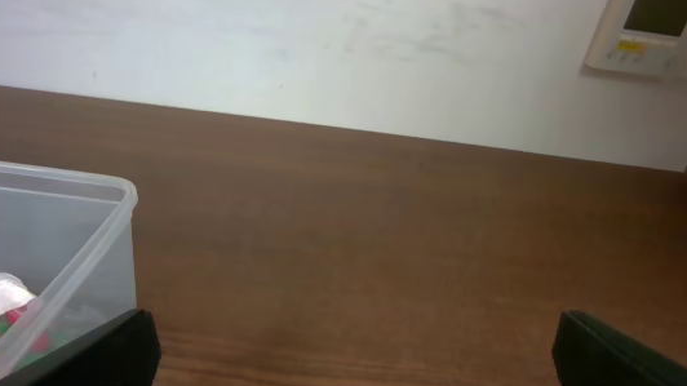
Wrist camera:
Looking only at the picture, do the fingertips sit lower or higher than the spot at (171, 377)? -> higher
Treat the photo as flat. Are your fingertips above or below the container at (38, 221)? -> below
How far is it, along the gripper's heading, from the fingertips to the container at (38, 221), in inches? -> 6.3in
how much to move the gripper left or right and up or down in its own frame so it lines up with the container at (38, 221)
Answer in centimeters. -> 20.6cm left; 6.7cm down
